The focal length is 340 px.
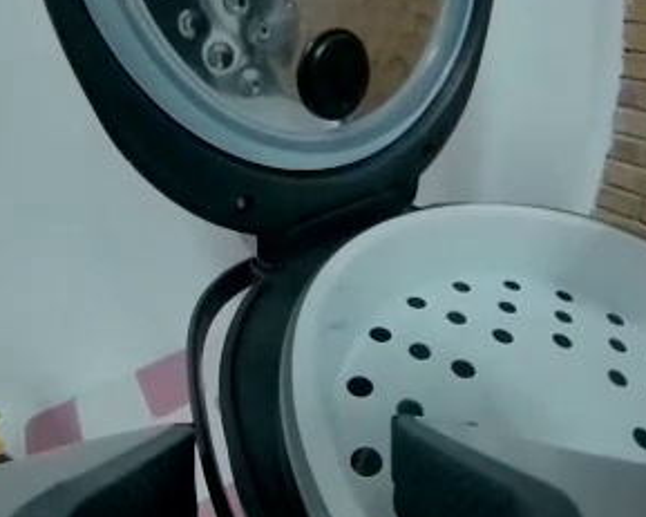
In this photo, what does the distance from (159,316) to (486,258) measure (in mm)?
317

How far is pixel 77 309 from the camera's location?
276mm

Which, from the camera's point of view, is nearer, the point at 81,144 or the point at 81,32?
the point at 81,32

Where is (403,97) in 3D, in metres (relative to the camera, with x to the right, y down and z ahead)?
(0.051, -0.100, 0.198)

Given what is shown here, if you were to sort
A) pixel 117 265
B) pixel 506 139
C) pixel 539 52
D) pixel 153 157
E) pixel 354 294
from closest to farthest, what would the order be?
pixel 153 157
pixel 354 294
pixel 117 265
pixel 539 52
pixel 506 139

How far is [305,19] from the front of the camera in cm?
13.8

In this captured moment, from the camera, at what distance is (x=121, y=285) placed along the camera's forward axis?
297mm

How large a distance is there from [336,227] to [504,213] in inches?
3.50

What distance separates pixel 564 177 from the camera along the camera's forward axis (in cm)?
56.4

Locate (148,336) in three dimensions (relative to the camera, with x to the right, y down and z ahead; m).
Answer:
(-0.190, 0.086, 0.335)

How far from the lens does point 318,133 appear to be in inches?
6.69

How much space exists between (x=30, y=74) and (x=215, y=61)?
198 mm

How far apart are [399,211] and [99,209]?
250 millimetres

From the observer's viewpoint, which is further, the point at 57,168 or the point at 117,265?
the point at 117,265

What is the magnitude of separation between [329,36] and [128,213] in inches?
9.16

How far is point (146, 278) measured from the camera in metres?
0.311

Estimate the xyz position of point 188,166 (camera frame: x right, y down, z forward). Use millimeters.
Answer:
(-52, -36, 122)

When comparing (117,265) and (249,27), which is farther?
(117,265)

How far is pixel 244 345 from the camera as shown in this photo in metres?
0.112

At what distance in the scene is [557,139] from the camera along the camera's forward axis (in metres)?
0.548

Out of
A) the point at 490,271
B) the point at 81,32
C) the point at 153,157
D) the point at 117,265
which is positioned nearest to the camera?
the point at 81,32

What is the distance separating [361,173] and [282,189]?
2.12 inches

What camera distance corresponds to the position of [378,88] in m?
0.185
